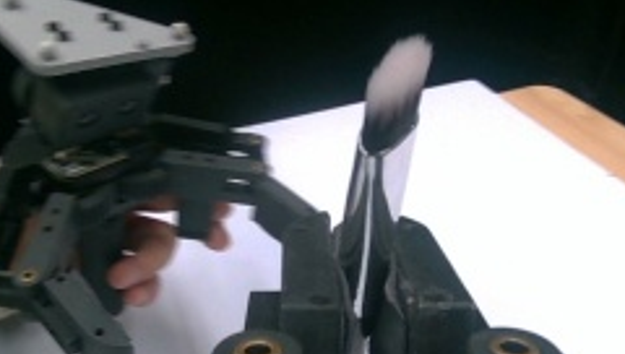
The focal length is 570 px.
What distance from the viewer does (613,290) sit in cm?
36.0

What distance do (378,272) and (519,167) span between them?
42.5 cm

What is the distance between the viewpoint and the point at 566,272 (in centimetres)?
37.4

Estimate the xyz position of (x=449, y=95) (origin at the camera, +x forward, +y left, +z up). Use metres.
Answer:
(0.591, -0.139, 0.083)

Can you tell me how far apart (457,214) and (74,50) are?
300 mm

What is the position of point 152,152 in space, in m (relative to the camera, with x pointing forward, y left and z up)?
(0.249, 0.070, 0.010)

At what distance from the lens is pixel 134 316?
0.348 m

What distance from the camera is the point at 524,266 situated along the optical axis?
380mm

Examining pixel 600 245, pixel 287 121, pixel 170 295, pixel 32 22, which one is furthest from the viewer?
pixel 287 121

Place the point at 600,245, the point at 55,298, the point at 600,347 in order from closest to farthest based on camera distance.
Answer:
the point at 55,298
the point at 600,347
the point at 600,245

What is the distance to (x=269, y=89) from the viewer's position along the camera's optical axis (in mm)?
1166

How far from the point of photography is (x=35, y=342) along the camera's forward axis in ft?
1.088

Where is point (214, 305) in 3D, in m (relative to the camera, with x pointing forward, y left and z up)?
(0.354, 0.062, -0.082)

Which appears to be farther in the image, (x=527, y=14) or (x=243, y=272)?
(x=527, y=14)

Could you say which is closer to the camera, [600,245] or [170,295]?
[170,295]

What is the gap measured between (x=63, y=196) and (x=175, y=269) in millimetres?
168

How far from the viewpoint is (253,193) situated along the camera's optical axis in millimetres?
257

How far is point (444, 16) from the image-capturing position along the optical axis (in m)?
1.289

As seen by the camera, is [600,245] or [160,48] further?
[600,245]

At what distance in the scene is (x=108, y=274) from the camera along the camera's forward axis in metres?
0.252

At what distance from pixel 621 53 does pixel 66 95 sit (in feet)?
4.903

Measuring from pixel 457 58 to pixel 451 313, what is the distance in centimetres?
137.1

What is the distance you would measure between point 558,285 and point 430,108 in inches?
9.91
